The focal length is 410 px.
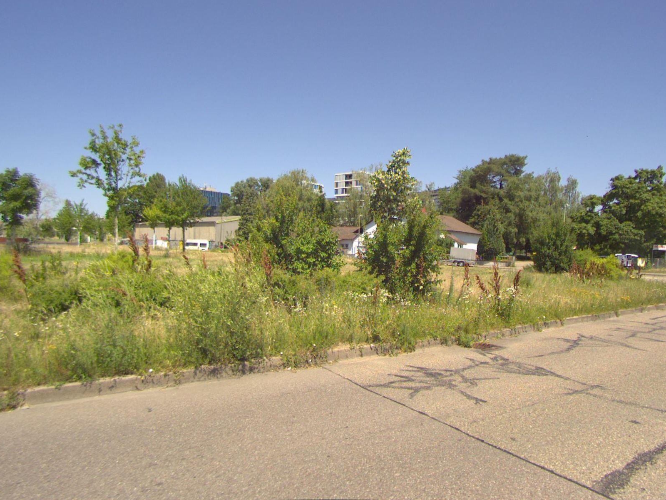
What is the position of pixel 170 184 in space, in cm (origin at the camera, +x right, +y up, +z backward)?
(-1513, 581, -3820)

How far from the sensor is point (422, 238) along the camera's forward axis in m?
9.83

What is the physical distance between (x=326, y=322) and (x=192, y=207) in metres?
35.6

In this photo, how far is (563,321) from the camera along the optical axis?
32.0 ft

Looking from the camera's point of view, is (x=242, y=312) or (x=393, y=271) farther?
(x=393, y=271)

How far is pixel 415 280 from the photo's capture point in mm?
10249

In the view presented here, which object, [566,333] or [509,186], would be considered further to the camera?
[509,186]

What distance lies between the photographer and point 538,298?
11.3 m

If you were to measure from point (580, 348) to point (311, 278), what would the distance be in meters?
5.20

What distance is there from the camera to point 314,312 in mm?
6722

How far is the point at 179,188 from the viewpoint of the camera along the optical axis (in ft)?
128

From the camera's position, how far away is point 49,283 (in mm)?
6454

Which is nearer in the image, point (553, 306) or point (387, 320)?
point (387, 320)

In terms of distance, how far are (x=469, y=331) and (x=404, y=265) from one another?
8.44 ft

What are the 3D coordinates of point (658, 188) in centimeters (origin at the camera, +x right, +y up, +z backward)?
(3210, 585, -4042)

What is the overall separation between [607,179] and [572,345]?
137 feet

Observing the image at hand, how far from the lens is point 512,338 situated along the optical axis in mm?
7882

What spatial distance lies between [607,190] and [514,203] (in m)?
30.9

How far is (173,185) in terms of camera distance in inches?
1553

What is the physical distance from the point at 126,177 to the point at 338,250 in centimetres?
1121

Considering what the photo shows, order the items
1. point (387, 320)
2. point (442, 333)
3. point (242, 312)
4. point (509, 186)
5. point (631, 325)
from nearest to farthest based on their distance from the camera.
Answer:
point (242, 312), point (387, 320), point (442, 333), point (631, 325), point (509, 186)

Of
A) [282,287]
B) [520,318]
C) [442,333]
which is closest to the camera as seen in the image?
[442,333]

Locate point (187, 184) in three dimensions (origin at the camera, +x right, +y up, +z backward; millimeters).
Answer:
(-13855, 5948, -39132)
